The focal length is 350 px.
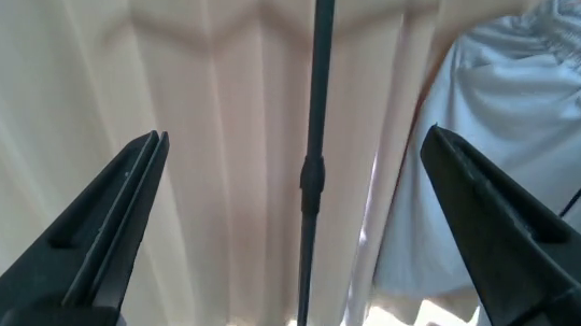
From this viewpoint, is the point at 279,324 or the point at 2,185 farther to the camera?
the point at 279,324

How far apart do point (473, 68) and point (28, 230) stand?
0.905m

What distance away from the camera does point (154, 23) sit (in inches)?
18.85

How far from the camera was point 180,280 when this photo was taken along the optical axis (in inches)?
33.34

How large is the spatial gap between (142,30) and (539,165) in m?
0.581

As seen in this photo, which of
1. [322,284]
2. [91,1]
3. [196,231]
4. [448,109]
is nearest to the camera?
[91,1]

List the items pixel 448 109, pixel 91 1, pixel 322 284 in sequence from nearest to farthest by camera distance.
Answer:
pixel 91 1 < pixel 448 109 < pixel 322 284

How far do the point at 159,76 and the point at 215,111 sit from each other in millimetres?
124

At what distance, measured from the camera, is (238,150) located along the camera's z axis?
0.660m

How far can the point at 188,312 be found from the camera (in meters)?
0.938

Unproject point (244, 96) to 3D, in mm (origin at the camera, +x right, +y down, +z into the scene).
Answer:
(-79, -111, 583)

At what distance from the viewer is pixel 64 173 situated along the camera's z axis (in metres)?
0.636

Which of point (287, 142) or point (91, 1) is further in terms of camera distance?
point (287, 142)

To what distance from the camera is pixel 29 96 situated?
0.536 metres

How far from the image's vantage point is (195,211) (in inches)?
28.10

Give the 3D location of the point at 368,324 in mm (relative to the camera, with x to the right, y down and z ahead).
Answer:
(233, 493, 1096)

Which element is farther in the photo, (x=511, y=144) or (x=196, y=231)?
(x=196, y=231)

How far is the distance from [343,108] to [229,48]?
0.220 m

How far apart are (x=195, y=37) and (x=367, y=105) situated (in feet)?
0.987

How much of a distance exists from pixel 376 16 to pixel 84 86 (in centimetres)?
47.5

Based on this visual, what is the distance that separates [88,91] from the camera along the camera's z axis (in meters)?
0.565

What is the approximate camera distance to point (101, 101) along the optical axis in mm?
577

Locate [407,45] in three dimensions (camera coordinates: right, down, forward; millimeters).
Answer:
(172, -176, 536)
